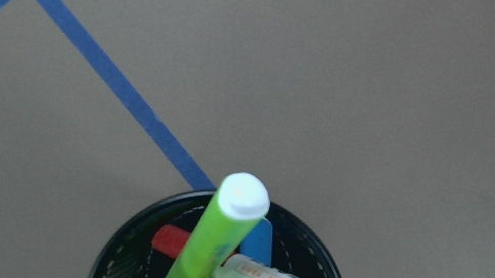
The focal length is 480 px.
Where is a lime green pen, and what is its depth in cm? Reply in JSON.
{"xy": [239, 204], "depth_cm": 13.7}
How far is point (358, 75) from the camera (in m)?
0.253
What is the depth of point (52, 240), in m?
0.253
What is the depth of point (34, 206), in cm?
25.3
